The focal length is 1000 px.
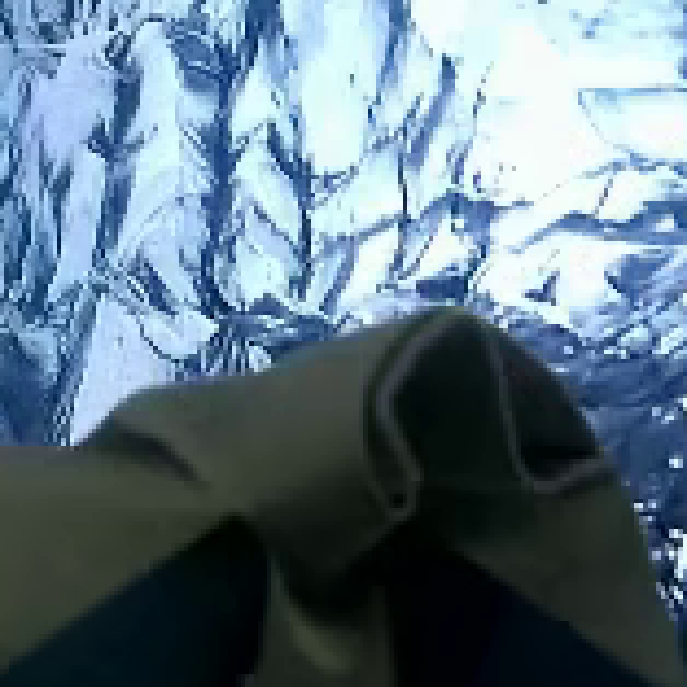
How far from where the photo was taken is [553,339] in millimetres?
212

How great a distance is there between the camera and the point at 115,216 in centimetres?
26.0

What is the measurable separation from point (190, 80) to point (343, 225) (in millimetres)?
56

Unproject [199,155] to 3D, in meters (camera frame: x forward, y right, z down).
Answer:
(0.249, -0.036, -0.046)

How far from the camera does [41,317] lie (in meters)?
0.272

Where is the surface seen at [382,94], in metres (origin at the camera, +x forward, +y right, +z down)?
(0.228, 0.009, -0.056)

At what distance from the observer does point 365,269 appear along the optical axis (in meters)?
0.230

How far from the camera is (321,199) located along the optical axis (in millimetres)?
234

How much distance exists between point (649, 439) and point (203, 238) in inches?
4.54

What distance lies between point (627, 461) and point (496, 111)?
78mm

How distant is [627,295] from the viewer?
20.5cm

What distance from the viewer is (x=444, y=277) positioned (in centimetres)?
22.2

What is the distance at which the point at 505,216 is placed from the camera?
0.708 ft

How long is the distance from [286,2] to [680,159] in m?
0.097

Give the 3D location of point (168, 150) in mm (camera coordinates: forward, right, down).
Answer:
(253, -44, -48)

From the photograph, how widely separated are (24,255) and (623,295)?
0.525ft

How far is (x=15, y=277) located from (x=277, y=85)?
0.308ft

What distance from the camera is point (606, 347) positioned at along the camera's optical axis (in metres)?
0.207
